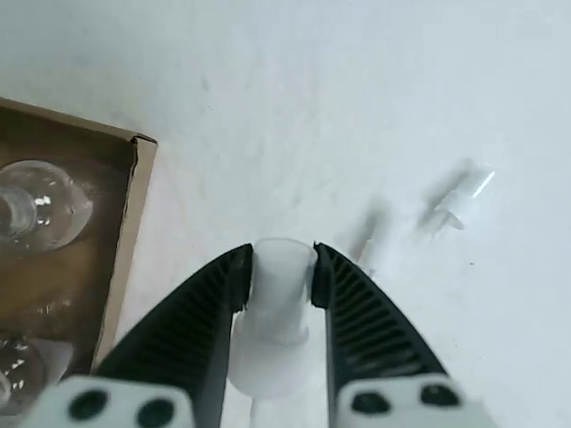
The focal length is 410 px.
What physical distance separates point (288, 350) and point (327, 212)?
0.159 m

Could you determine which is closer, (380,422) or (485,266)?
(380,422)

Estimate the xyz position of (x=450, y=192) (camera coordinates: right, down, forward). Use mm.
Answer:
(121, -15, 300)

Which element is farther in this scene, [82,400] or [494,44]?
[494,44]

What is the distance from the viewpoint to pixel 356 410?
0.249 ft

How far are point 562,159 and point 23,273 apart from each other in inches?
14.89

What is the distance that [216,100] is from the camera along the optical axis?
282mm

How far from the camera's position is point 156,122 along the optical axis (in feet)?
0.901

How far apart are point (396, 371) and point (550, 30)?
32.4cm

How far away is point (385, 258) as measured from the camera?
28.7cm

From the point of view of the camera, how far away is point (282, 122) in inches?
11.27

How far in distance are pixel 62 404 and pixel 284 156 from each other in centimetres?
22.9

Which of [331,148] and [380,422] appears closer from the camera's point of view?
[380,422]

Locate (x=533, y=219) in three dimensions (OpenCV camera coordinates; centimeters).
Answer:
(18.4, 0.4, 30.4)

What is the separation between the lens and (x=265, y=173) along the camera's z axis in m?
0.286

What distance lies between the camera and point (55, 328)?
0.261 metres

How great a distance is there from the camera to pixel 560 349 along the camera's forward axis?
0.305 m

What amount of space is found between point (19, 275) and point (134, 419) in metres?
0.235

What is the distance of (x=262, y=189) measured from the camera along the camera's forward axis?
285 mm

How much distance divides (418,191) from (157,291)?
19.4cm

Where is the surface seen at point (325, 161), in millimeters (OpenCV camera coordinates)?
(28, -37, 290)
